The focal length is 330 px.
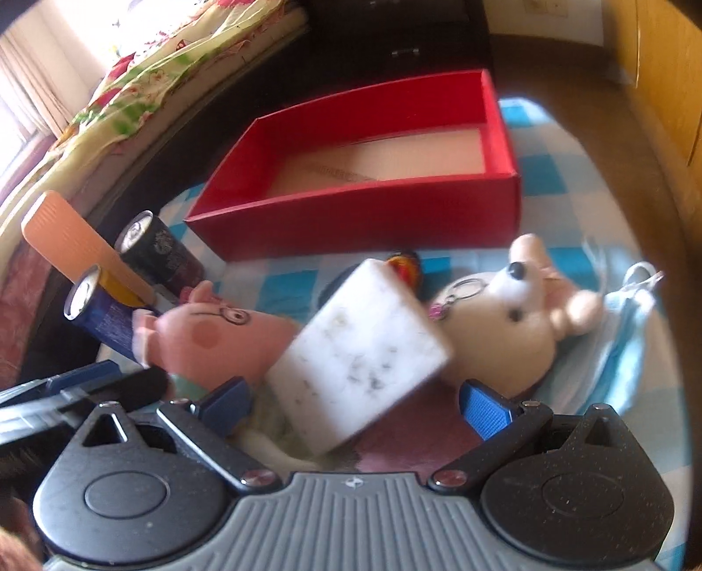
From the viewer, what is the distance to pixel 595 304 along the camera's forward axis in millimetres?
131

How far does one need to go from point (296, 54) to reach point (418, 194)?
91.7 cm

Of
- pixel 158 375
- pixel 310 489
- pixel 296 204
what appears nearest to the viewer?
pixel 310 489

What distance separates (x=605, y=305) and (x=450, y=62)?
95.6 centimetres

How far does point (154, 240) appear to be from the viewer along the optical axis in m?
0.253

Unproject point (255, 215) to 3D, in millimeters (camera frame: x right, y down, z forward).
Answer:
(-78, -72, 245)

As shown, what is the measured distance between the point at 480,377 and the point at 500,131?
174 mm

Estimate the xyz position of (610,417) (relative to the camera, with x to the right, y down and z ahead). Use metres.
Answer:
(0.073, 0.032, 0.068)

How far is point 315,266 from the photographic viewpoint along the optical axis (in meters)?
0.275

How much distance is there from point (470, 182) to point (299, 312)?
15.8cm

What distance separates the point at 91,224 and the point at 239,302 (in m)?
0.420

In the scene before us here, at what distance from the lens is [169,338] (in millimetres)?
134

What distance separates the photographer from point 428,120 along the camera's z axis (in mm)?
310

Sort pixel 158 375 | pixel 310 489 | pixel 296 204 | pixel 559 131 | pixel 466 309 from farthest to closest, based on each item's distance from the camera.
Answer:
pixel 559 131, pixel 296 204, pixel 466 309, pixel 158 375, pixel 310 489

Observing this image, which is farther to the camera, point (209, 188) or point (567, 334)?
point (209, 188)

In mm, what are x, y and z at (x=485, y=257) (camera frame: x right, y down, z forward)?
(95, -35, 222)

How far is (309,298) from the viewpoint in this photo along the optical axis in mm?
260

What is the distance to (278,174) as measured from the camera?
0.374m

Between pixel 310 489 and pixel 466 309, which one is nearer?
pixel 310 489

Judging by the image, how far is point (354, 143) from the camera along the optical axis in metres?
0.351

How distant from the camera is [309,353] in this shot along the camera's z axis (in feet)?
0.501

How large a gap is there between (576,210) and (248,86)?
0.794 metres

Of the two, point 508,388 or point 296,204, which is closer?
point 508,388
